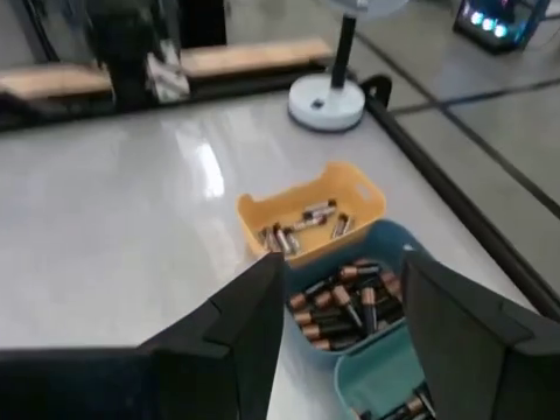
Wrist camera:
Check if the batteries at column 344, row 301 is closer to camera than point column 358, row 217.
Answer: Yes
